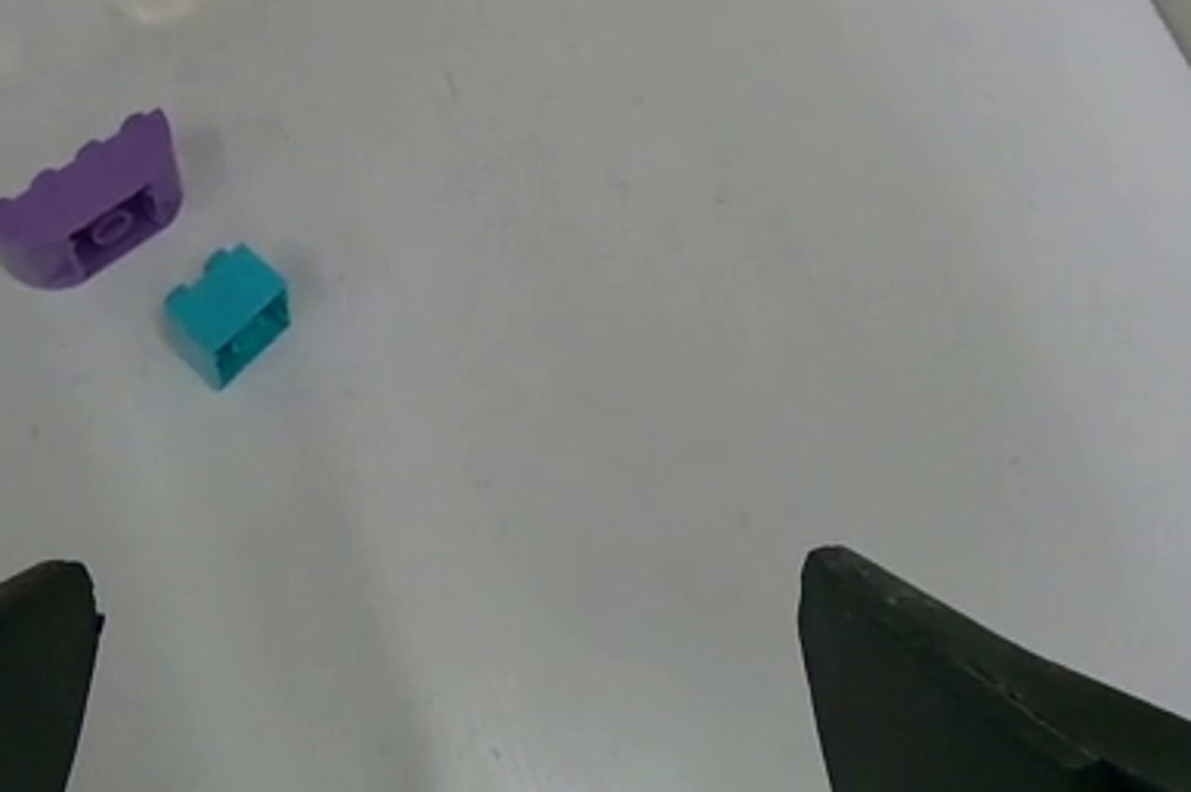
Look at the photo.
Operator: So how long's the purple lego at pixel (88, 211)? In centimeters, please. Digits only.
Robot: 5.9
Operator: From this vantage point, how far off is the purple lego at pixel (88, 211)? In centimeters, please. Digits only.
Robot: 35.4
